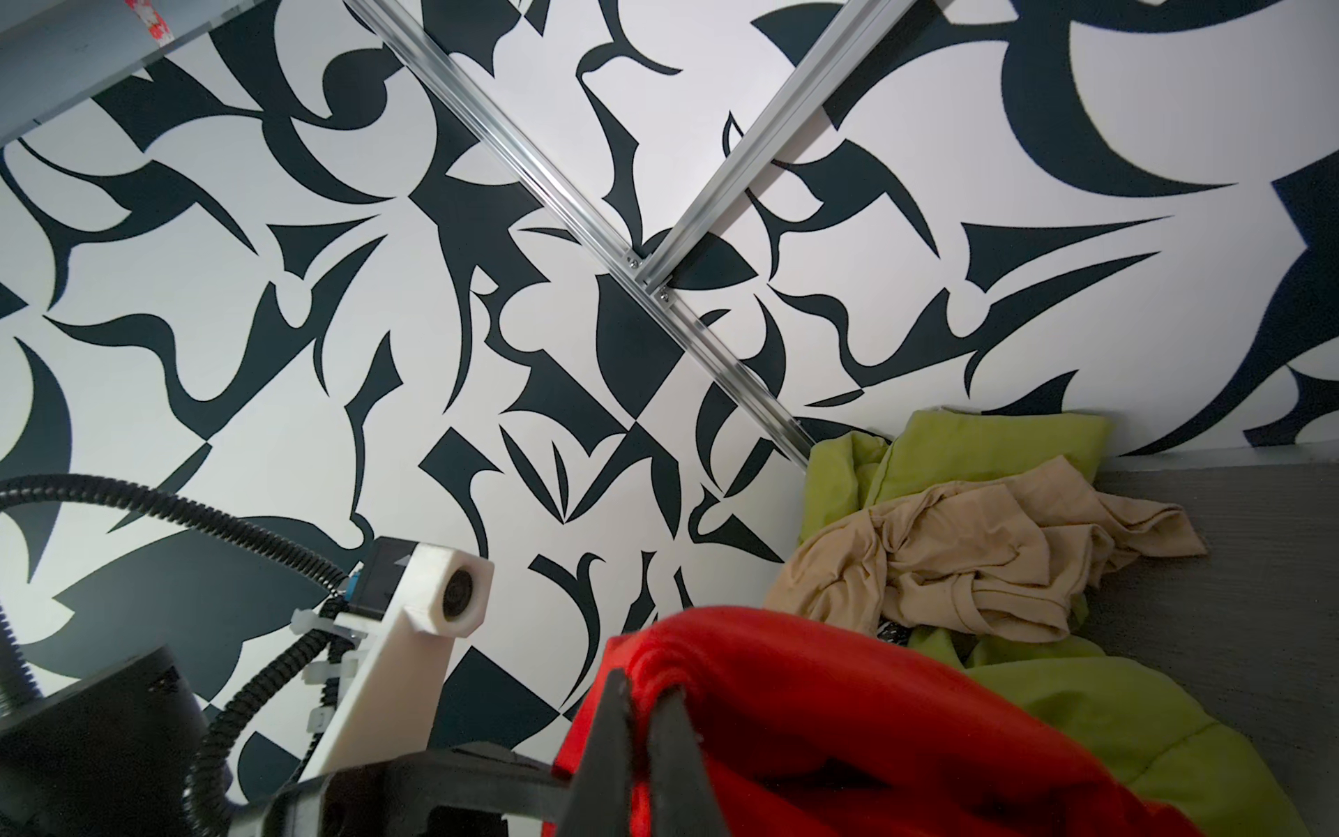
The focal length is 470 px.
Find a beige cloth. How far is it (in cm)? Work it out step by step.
Position in the image: (964, 556)
Edge pixels: (961, 482), (998, 634)
Size in the image = √((998 - 961)² + (634 - 482)²) = 156 px
Real size ≈ 12.7 cm
Depth = focal length × real size / size in the image = 470 × 12.7 / 156 = 38.3 cm
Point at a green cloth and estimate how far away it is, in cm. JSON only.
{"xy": [1109, 702], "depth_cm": 25.8}
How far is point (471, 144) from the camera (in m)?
0.621
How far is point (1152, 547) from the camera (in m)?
0.331
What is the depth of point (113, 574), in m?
0.433
